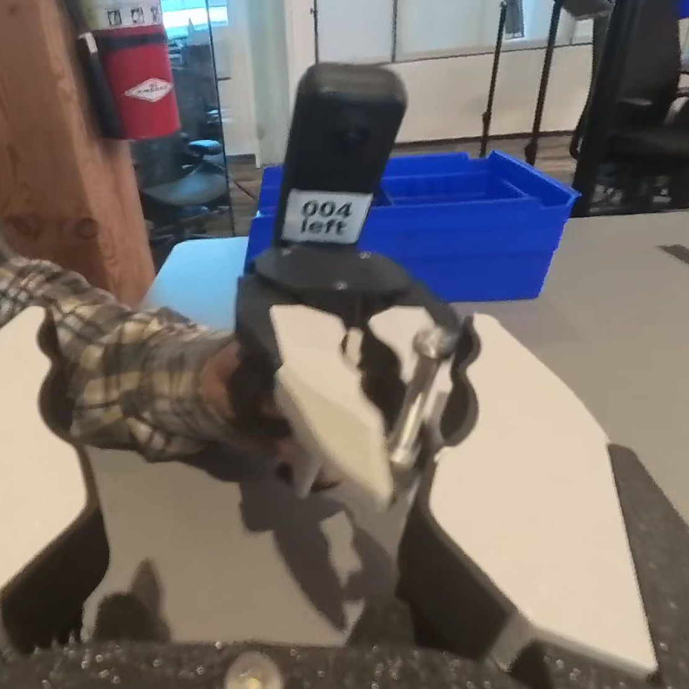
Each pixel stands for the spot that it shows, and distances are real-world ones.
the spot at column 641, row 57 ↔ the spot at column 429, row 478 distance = 2.91 m
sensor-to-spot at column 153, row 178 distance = 2.42 m
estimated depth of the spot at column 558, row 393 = 0.10 m
